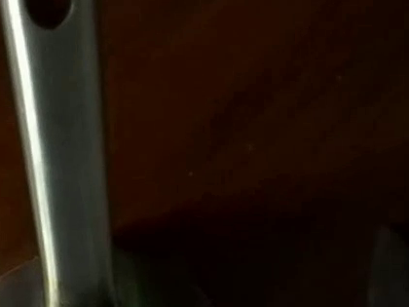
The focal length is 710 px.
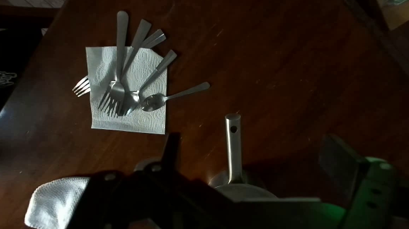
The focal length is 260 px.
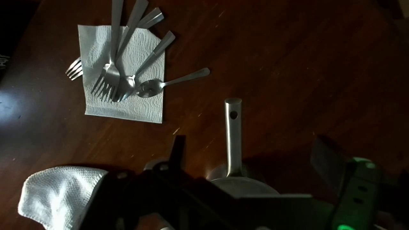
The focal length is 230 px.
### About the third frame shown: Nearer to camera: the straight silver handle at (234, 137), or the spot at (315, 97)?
The straight silver handle at (234, 137).

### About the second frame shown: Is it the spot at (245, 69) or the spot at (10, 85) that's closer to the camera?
The spot at (245, 69).

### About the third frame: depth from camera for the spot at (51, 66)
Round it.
Somewhere near 43 cm.

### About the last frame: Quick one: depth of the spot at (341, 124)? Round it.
Its depth is about 43 cm.

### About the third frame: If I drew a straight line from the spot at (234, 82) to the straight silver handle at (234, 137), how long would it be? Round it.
Roughly 11 cm.

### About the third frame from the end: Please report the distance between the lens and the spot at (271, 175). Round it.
Its depth is about 32 cm.

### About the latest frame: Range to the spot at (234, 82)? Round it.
Depth: 42 cm.

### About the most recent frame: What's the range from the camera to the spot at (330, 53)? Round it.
The spot at (330, 53) sits about 39 cm away.

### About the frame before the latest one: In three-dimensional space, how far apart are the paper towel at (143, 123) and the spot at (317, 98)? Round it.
The distance is about 34 cm.

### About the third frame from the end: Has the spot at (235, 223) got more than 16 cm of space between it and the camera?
Yep.

